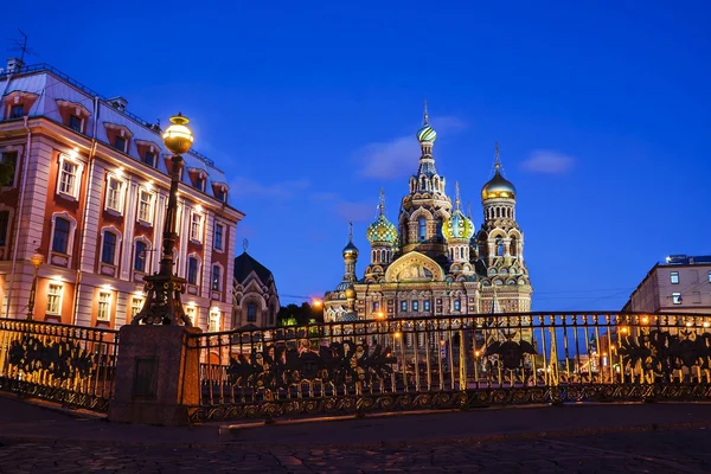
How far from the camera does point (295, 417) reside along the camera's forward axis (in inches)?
438

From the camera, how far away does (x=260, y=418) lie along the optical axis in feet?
37.3

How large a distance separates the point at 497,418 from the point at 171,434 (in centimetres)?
485

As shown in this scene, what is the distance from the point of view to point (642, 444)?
739 centimetres

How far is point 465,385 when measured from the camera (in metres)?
11.1

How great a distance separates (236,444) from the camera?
25.7 feet

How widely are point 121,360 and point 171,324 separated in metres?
0.99

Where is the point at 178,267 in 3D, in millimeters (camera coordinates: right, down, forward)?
(-9817, 1674, 34281)

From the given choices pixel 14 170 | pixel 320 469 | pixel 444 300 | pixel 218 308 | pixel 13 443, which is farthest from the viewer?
pixel 444 300

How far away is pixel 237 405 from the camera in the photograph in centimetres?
1018

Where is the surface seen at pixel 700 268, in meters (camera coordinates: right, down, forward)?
(30.59, 2.78, 54.78)

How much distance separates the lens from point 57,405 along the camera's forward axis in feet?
38.0

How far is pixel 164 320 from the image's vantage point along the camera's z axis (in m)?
10.4

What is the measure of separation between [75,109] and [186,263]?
34.6 ft

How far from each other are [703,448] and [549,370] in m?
3.88

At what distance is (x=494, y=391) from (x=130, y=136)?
1041 inches

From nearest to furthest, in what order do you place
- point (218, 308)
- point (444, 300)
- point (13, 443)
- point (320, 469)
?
point (320, 469) < point (13, 443) < point (218, 308) < point (444, 300)

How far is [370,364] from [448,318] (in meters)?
1.58

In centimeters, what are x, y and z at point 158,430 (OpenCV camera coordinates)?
(-291, 286, 912)

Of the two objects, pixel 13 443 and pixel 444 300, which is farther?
pixel 444 300

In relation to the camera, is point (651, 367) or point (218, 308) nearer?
point (651, 367)

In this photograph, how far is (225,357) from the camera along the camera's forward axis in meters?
35.0

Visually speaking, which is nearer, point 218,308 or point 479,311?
point 218,308
